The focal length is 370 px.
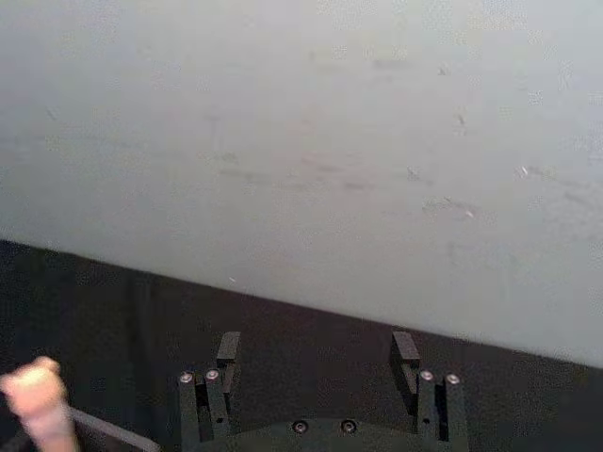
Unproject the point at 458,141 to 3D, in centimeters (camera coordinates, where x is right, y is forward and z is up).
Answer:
(15.0, 34.8, 8.0)

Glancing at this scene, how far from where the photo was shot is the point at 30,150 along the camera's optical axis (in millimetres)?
489

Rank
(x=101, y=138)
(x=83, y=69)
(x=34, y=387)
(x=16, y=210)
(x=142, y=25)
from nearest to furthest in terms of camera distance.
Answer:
1. (x=34, y=387)
2. (x=142, y=25)
3. (x=83, y=69)
4. (x=101, y=138)
5. (x=16, y=210)

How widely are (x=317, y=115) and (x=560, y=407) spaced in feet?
1.206

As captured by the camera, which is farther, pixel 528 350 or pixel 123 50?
pixel 528 350

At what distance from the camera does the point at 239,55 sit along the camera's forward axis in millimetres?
366

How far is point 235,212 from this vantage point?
446mm

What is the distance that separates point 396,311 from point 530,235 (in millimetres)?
167

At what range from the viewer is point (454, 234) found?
387mm

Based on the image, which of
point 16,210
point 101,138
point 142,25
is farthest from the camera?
point 16,210

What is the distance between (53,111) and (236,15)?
27.0 centimetres

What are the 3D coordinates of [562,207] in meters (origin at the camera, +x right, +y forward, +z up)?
(0.250, 0.349, 0.018)

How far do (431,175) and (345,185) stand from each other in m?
0.087

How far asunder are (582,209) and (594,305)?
4.41 inches

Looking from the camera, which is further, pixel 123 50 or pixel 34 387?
pixel 123 50

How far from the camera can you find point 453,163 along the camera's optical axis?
1.174 ft

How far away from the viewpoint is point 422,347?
0.412 meters

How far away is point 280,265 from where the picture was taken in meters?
0.461

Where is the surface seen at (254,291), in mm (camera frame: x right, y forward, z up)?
(-58, 490, -86)

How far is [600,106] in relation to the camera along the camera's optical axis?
12.13 inches

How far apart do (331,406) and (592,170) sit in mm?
319

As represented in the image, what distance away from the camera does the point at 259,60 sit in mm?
363

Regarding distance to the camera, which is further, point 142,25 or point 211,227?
point 211,227
